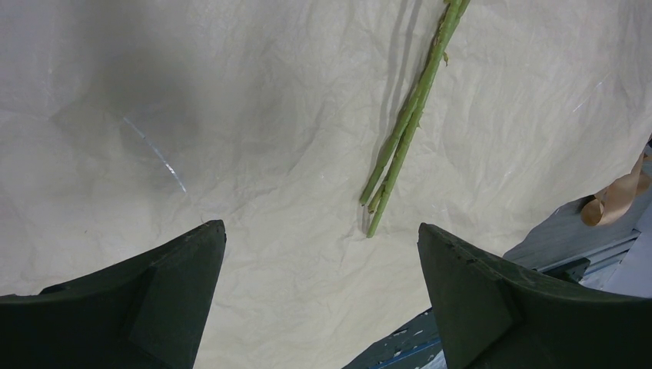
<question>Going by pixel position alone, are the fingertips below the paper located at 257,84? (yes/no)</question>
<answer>Yes</answer>
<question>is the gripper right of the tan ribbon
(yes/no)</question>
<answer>No</answer>
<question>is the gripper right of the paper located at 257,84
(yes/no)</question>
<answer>Yes</answer>
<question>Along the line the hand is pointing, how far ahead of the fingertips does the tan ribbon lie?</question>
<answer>16.0 cm</answer>
